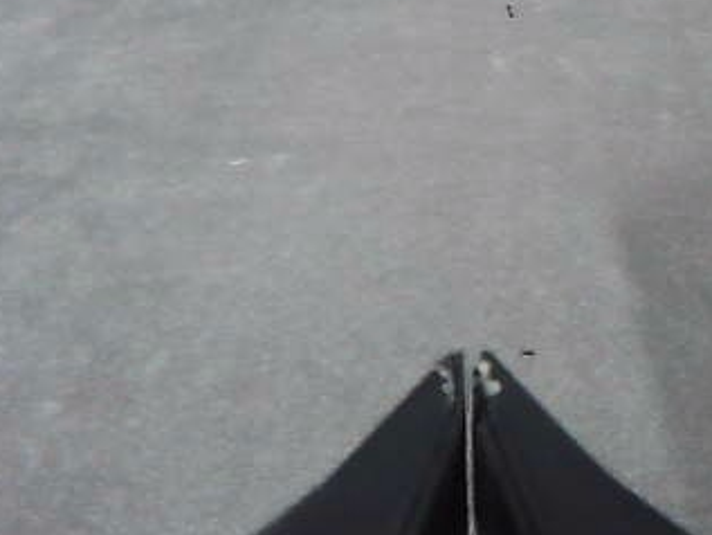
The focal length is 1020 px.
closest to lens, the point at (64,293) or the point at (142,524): the point at (142,524)
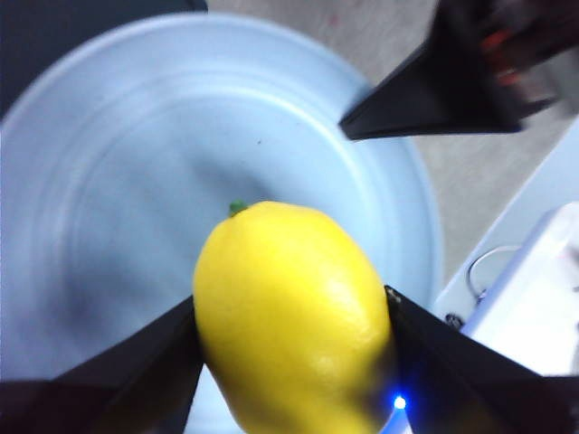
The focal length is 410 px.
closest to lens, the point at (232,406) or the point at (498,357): the point at (498,357)
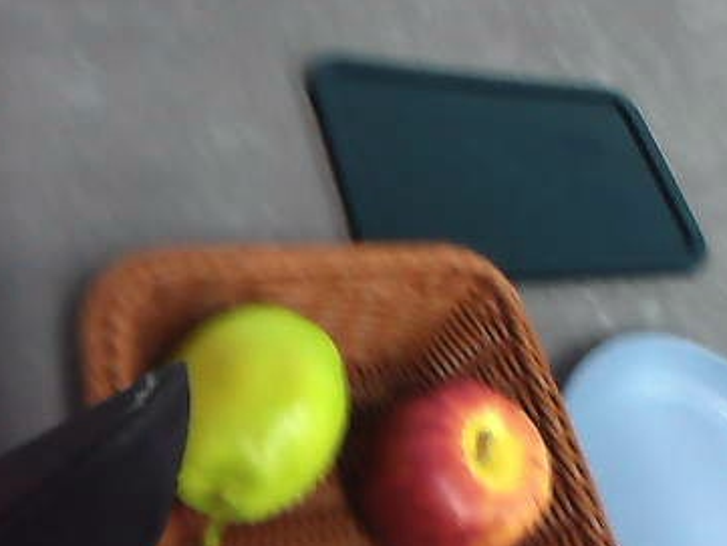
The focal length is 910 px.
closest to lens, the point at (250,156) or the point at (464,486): the point at (464,486)
